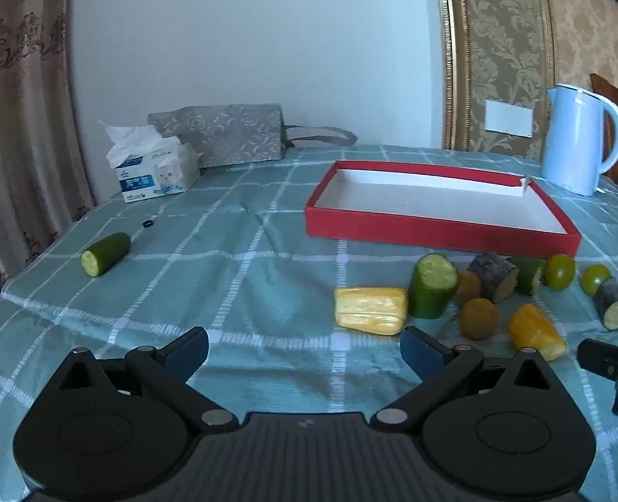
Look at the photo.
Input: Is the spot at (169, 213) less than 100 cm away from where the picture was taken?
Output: yes
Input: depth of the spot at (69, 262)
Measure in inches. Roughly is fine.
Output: Approximately 12 in.
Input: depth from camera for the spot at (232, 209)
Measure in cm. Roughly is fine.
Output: Somewhere near 39 cm.
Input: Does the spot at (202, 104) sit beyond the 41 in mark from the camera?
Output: no
